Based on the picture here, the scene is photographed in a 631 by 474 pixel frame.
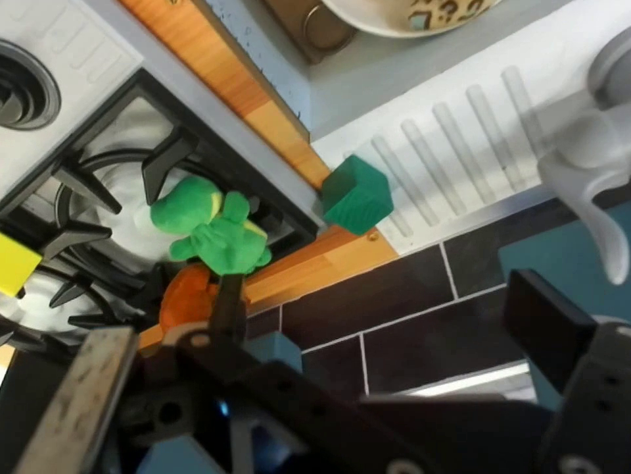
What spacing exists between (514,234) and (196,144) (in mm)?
195

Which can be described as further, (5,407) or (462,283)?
(5,407)

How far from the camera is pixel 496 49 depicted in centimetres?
23.4

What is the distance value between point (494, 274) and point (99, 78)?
23.8cm

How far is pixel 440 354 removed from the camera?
282 millimetres

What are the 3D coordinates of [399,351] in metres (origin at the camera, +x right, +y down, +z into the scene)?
(0.051, 0.071, 0.299)

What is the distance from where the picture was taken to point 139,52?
0.708 ft

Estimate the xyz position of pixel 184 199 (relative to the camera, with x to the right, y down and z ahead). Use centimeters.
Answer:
(-6.6, -1.9, 24.0)

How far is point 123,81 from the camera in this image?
0.225 metres

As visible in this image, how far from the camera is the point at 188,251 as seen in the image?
0.258 metres

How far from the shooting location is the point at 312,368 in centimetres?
32.9

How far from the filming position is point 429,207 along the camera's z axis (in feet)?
0.999

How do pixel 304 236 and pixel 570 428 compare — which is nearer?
pixel 570 428

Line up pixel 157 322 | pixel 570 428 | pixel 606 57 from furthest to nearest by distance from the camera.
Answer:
pixel 157 322 > pixel 606 57 > pixel 570 428

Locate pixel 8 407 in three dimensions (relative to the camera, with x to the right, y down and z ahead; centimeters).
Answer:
(-24.6, 13.6, 37.7)

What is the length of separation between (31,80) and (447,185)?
0.743ft

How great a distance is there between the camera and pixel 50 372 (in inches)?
15.90

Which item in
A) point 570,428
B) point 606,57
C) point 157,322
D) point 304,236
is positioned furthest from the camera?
point 157,322

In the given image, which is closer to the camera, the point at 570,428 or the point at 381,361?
the point at 570,428

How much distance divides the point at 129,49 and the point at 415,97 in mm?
141

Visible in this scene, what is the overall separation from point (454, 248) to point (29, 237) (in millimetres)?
263

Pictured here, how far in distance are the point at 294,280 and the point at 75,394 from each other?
0.894ft

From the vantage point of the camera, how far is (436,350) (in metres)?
0.284
